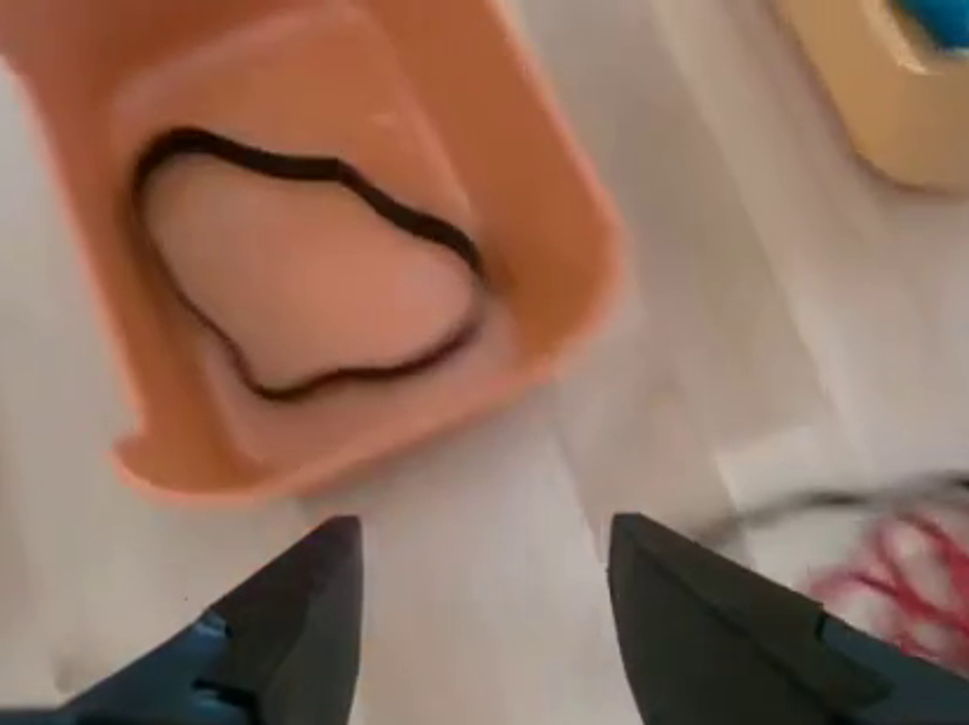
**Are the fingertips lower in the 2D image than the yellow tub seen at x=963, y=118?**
yes

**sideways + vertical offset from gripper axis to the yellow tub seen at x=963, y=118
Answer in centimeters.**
right 15.6 cm and up 6.1 cm

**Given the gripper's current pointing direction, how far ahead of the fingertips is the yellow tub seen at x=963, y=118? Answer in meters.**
0.150 m

